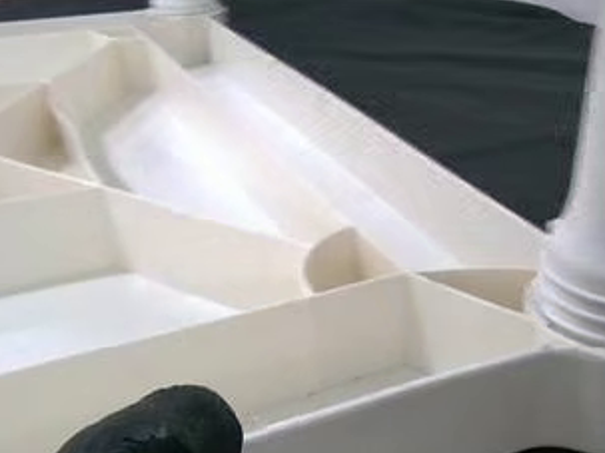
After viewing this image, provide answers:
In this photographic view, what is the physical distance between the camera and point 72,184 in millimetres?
325

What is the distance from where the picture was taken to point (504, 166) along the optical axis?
39.8 centimetres

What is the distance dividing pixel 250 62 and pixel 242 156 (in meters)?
0.124

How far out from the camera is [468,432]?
203mm

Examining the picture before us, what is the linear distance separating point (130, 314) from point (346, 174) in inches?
4.90

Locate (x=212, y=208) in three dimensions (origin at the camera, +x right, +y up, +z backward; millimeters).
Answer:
(-38, 6, -364)

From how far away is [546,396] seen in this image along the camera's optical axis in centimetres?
20.4

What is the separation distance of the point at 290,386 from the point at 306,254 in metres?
0.047

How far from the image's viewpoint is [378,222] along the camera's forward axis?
13.02 inches

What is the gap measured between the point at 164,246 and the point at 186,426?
0.222 m

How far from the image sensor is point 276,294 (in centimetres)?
27.7

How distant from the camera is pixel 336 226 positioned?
0.930 ft

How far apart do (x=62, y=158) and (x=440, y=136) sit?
0.188 meters

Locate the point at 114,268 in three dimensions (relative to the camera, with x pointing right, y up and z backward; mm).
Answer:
(-70, -17, -325)

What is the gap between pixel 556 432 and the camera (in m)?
0.206

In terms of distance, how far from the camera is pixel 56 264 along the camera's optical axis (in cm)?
32.1

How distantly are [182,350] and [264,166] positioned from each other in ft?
0.496

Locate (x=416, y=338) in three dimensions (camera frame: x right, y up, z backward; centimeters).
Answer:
(3.3, -3.3, -23.6)
